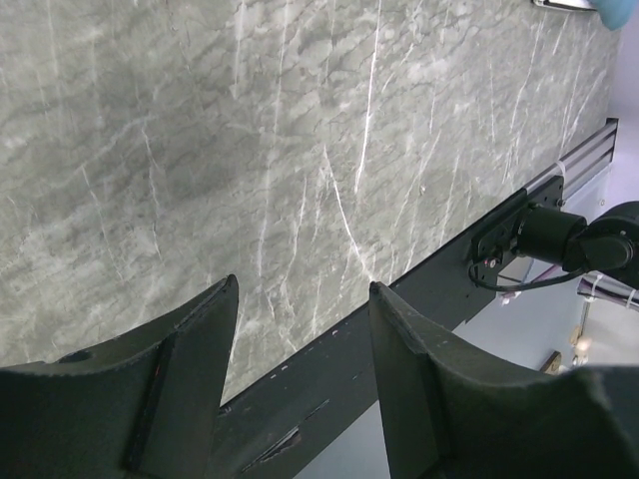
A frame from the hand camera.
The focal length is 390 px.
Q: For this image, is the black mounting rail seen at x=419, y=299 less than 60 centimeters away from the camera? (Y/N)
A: Y.
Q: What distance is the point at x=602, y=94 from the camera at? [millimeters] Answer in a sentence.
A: The point at x=602, y=94 appears at a camera distance of 541 millimeters.
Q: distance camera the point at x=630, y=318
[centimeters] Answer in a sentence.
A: The distance between the lens and the point at x=630, y=318 is 77.4 centimeters.
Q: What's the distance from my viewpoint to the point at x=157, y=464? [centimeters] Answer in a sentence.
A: The point at x=157, y=464 lies at roughly 8.0 centimeters from the camera.
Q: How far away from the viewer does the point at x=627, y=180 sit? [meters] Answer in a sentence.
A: Measured from the camera, the point at x=627, y=180 is 0.634 meters away.
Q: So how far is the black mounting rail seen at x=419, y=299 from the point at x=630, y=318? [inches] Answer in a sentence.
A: The black mounting rail seen at x=419, y=299 and the point at x=630, y=318 sit about 25.6 inches from each other.
